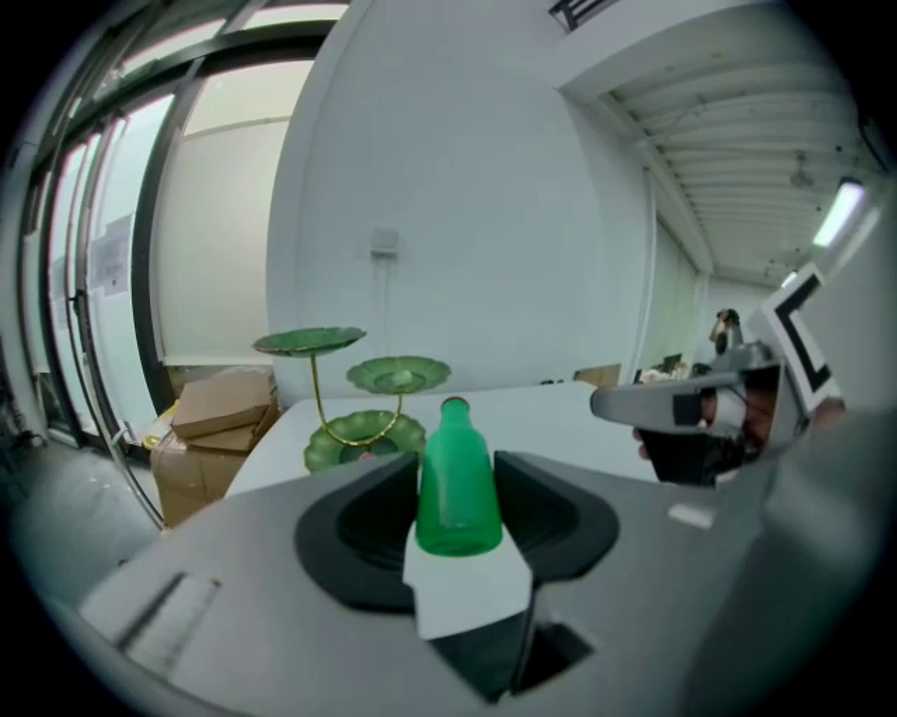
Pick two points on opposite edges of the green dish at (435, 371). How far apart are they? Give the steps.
Actual span ≈ 19.7 cm
Edge pixels: (346, 375), (449, 375)
Span in pixels = 449 − 346 = 103 px
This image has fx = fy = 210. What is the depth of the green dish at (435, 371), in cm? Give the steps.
Depth = focal length × actual span ÷ span in pixels = 210 × 19.7 ÷ 103 = 40.2 cm
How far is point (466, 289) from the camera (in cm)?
76.2
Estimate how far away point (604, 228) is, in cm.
98.0
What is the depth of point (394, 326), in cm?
70.5
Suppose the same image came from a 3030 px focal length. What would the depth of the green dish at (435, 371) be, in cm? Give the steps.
Depth = focal length × actual span ÷ span in pixels = 3030 × 19.7 ÷ 103 = 579.5 cm
